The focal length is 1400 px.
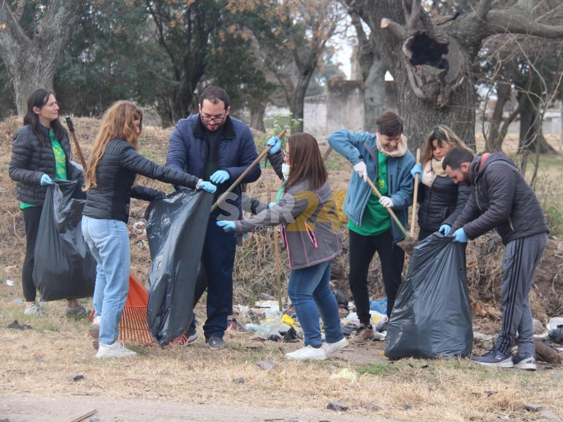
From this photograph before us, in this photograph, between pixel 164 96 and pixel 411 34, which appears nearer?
pixel 411 34

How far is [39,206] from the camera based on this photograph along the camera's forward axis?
11.1 meters

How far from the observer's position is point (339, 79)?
170 feet

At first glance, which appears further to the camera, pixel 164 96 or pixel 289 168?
pixel 164 96

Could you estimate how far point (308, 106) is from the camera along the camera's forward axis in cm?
6631

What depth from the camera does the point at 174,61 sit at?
3934 cm

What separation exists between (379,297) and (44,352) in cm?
545

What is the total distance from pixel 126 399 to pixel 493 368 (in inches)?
111

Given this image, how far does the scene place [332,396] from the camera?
769 cm

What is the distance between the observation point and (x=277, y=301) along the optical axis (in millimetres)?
14000

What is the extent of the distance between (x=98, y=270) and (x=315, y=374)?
1730mm

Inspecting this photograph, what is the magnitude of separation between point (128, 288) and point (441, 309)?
210cm

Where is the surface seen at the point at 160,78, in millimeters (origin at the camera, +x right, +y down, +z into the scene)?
(-3306, -3636, 38344)

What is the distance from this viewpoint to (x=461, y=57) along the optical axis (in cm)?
1566

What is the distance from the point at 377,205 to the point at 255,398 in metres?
3.14

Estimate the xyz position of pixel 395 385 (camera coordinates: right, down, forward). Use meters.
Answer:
(0.65, 1.00, 8.04)

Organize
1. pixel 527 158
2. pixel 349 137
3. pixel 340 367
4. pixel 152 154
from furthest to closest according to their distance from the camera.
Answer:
pixel 152 154, pixel 527 158, pixel 349 137, pixel 340 367

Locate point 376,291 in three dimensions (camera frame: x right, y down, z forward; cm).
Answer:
(96, 82, 1427)

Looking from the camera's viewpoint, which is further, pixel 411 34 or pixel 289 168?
pixel 411 34

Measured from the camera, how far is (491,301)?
1378cm

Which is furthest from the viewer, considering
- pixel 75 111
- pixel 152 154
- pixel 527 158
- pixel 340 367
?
pixel 75 111

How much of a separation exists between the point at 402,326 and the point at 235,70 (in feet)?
102

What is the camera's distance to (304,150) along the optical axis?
345 inches
